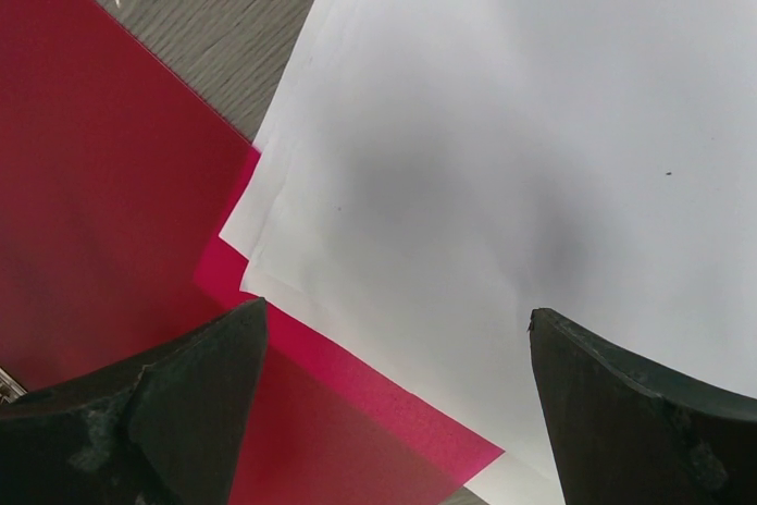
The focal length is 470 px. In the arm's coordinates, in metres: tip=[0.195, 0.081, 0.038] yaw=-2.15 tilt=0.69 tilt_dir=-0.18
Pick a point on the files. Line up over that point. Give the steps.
Files: pixel (594, 163)
Spot straight below the gripper: (421, 288)
Error right in the image ≈ 0.056 m
Error up in the image ≈ 0.047 m
Image right, in the arm's axes = (cos(yaw), sin(yaw)) = (cos(-2.15), sin(-2.15)) = (-0.547, -0.837)
Image up, in the arm's axes = (-sin(yaw), cos(yaw)) = (0.837, -0.547)
Move = error right * image right + error up * image up = 0.056 * (-0.547, -0.837) + 0.047 * (0.837, -0.547) = (0.009, -0.073) m
New position = tip + move = (0.195, 0.081) + (0.009, -0.073) = (0.204, 0.008) m
Distance to move = sqrt(0.009^2 + (-0.073)^2) = 0.074 m
Lined up before the move (within 0.02 m)? 0.074 >= 0.02, so no
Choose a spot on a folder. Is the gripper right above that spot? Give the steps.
Folder: pixel (50, 163)
Spot straight below the gripper: (421, 288)
Error right in the image ≈ -0.173 m
Error up in the image ≈ 0.043 m
Image right, in the arm's axes = (cos(yaw), sin(yaw)) = (cos(-2.15), sin(-2.15)) = (-0.547, -0.837)
Image up, in the arm's axes = (-sin(yaw), cos(yaw)) = (0.837, -0.547)
Move = error right * image right + error up * image up = -0.173 * (-0.547, -0.837) + 0.043 * (0.837, -0.547) = (0.131, 0.121) m
New position = tip + move = (0.195, 0.081) + (0.131, 0.121) = (0.326, 0.202) m
Distance to move = sqrt(0.131^2 + 0.121^2) = 0.178 m
Lined up (within 0.02 m)? 0.178 >= 0.02, so no
